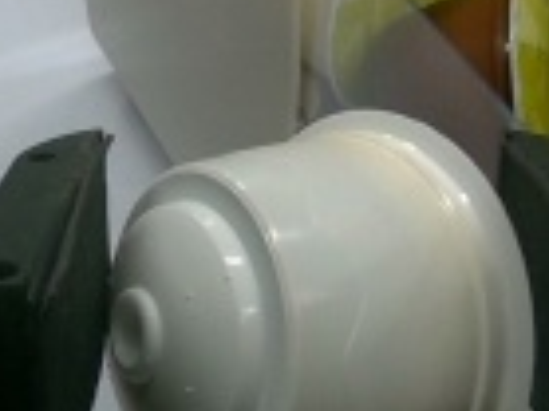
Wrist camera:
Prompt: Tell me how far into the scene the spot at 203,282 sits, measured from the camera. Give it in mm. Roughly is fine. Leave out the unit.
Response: 85

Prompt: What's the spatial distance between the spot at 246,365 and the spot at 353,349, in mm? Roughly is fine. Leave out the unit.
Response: 10

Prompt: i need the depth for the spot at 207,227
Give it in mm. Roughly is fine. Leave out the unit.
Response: 86

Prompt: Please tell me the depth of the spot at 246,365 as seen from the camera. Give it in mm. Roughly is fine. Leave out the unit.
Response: 82

